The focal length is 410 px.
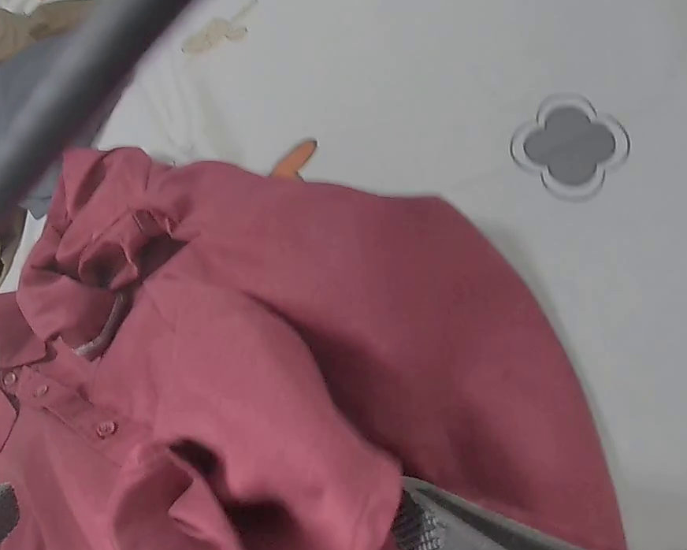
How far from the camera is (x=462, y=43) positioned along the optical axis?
0.207 meters

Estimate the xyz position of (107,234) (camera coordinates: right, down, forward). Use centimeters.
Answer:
(-13.5, -2.5, 20.9)

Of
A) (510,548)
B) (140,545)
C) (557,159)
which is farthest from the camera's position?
(557,159)

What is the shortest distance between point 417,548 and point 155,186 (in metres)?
0.213

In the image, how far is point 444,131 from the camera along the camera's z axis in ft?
0.642

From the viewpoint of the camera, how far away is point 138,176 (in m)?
0.235

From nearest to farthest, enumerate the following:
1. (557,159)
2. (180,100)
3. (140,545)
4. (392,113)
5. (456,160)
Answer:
1. (140,545)
2. (557,159)
3. (456,160)
4. (392,113)
5. (180,100)

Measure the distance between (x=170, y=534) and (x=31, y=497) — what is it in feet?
0.603

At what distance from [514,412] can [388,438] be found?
41 millimetres

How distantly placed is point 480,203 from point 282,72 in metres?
0.174

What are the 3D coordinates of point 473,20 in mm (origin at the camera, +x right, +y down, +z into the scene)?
(78, -134, 209)

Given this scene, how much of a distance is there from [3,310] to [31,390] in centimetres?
8.7

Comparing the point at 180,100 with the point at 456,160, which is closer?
the point at 456,160

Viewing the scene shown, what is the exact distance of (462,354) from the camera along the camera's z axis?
0.140 metres

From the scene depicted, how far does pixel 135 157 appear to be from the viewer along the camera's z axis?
25.8cm

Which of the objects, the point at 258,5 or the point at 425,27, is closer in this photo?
the point at 425,27

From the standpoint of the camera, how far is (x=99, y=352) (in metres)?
0.243

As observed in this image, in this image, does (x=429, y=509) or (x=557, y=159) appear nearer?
(x=429, y=509)

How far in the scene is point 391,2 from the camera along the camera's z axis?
244 mm

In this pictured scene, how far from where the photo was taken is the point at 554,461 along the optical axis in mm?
120

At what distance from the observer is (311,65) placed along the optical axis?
25.8cm

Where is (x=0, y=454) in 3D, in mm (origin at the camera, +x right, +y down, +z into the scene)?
(-284, 160, 247)

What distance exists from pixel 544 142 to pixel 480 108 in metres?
0.035
